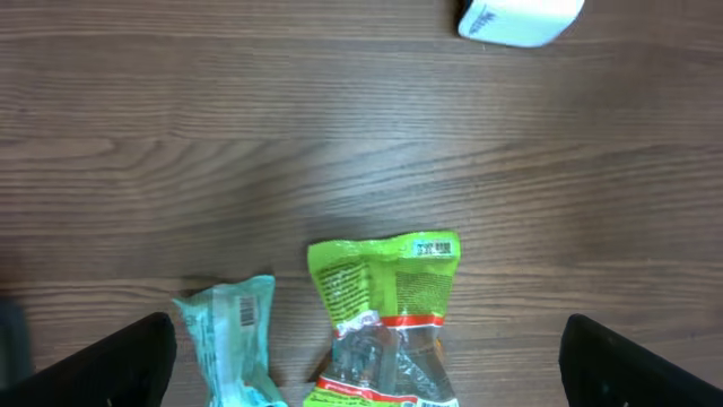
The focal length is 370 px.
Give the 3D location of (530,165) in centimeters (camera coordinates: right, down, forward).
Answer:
(16.4, -3.8, 35.8)

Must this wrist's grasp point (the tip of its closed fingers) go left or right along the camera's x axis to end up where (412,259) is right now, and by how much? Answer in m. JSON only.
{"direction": "right", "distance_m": 0.047}

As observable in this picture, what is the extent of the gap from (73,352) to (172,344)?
12.73 inches

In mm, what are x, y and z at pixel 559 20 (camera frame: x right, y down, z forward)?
(163, -152, 301)

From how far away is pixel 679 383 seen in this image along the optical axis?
0.061 metres

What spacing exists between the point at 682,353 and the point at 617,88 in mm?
290

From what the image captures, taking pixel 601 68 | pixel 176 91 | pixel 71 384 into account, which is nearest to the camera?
pixel 71 384

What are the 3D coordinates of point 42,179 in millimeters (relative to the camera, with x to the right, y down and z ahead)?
(-277, -22, 313)

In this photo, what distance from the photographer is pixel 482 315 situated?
362 mm

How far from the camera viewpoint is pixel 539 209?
36.2 centimetres

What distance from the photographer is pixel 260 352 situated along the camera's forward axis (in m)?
0.327

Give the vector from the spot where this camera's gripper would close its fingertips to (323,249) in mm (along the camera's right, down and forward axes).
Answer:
(-32, 4, 218)

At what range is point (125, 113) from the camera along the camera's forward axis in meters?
0.317

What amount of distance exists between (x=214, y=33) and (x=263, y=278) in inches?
8.74

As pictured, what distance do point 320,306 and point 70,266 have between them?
22.3 centimetres

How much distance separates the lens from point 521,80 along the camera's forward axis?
13.87 inches

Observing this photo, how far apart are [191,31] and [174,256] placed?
199mm

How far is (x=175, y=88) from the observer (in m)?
0.321

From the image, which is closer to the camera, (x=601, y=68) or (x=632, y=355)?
(x=632, y=355)

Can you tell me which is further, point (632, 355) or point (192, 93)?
point (192, 93)

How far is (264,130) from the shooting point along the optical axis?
0.330 meters

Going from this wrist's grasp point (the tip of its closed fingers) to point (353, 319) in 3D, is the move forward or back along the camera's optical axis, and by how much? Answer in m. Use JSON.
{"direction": "forward", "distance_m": 0.224}

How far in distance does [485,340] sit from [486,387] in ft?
0.159

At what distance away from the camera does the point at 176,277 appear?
0.330m

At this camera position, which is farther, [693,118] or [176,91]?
[693,118]

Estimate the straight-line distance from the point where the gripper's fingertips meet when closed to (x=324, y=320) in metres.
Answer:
0.264

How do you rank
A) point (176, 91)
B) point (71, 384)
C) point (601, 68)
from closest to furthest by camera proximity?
point (71, 384)
point (176, 91)
point (601, 68)
